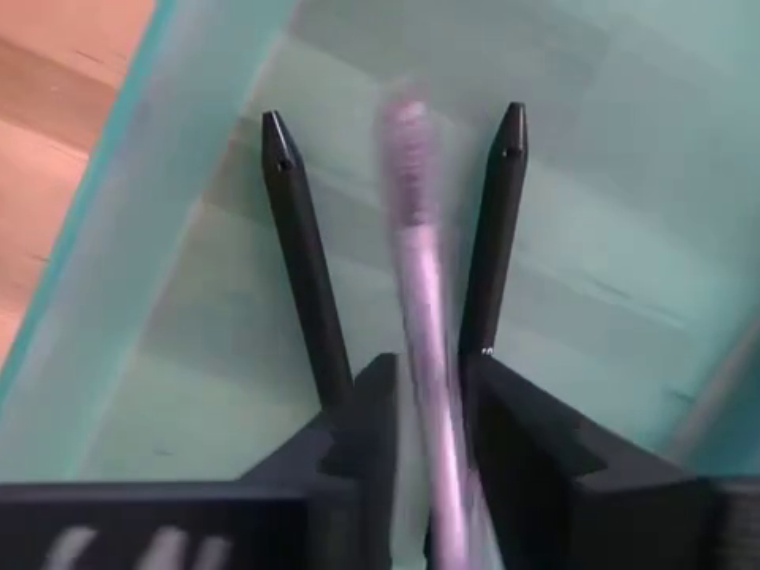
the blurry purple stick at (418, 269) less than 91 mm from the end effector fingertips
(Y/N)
Y
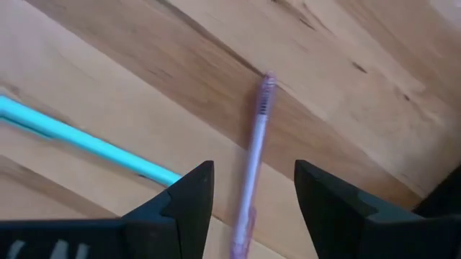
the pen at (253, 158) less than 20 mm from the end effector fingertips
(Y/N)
N
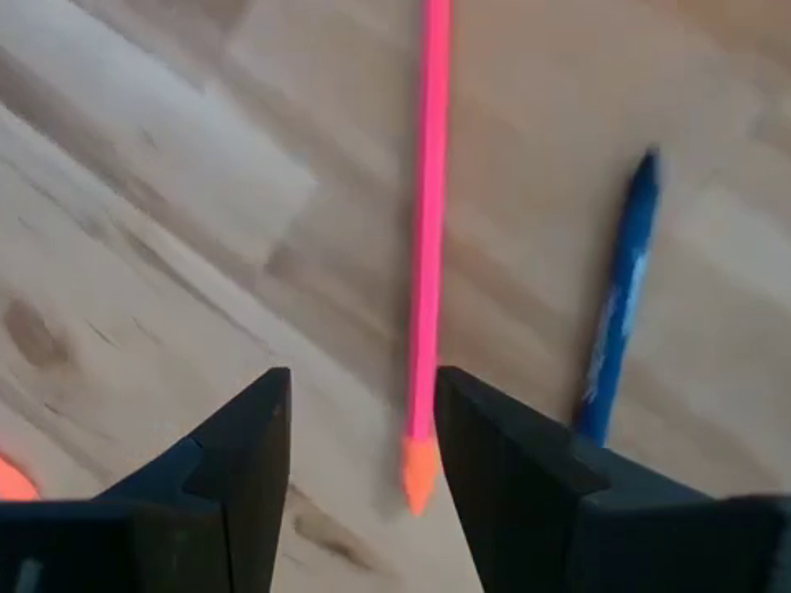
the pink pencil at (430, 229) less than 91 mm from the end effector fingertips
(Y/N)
Y
